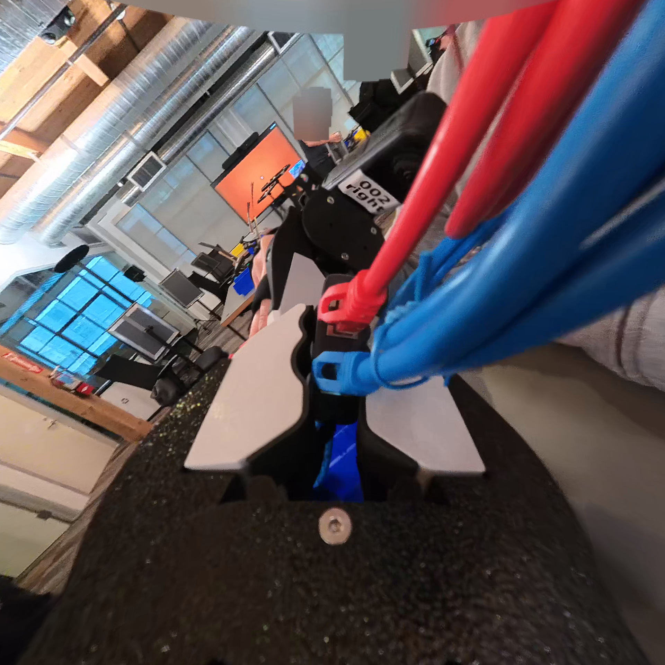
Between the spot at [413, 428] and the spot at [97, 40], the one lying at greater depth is the spot at [97, 40].
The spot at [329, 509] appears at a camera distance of 5.2 centimetres.
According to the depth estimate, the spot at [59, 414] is 403.0 centimetres from the camera.
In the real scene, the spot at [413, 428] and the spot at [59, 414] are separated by 571.8 centimetres, point to point.
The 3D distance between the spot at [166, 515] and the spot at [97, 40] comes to 540.3 centimetres.
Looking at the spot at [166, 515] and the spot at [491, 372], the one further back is the spot at [491, 372].
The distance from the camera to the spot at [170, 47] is 335.4 centimetres.
